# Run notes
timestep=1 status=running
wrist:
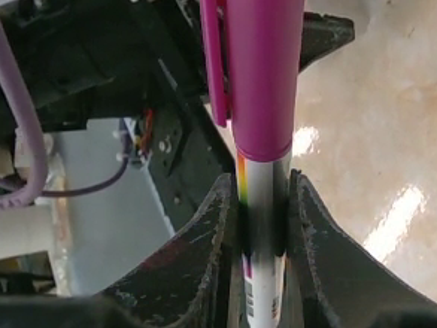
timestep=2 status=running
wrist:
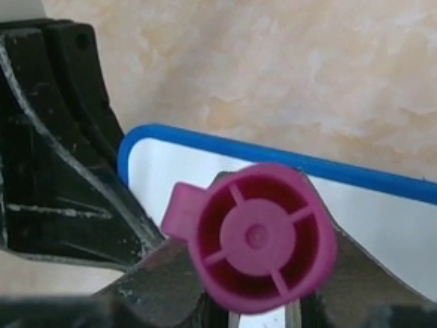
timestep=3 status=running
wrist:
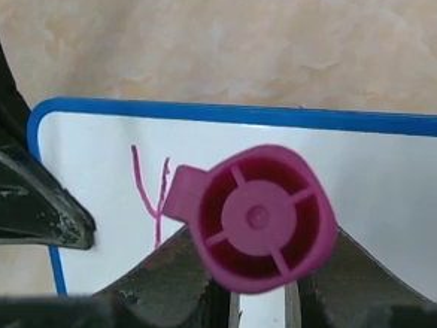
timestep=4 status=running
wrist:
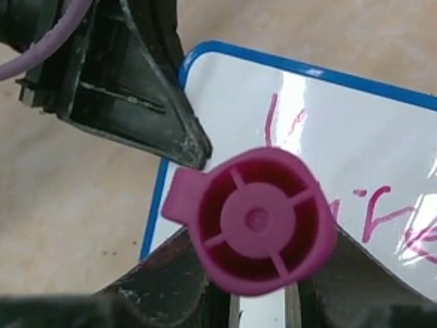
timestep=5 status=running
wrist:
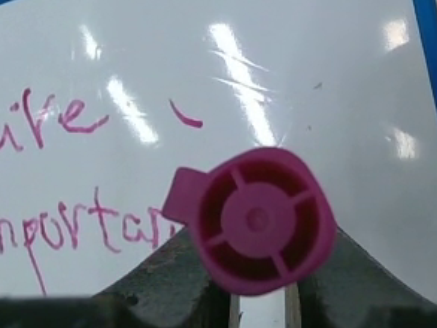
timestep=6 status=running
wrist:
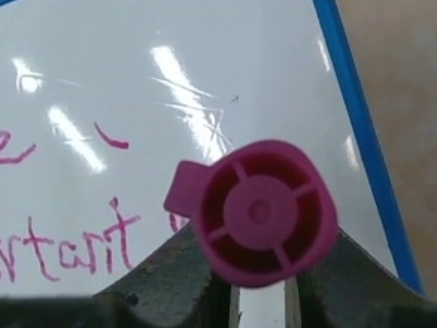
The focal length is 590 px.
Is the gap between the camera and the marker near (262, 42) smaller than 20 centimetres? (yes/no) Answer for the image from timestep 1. yes
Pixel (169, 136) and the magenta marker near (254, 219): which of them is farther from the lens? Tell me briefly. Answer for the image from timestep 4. Pixel (169, 136) is farther.
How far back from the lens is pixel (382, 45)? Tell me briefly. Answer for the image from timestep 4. Approximately 44.6 centimetres.
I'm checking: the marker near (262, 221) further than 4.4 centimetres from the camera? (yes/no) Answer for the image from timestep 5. yes
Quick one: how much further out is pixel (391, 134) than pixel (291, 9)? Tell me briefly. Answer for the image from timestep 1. By about 24.3 centimetres.
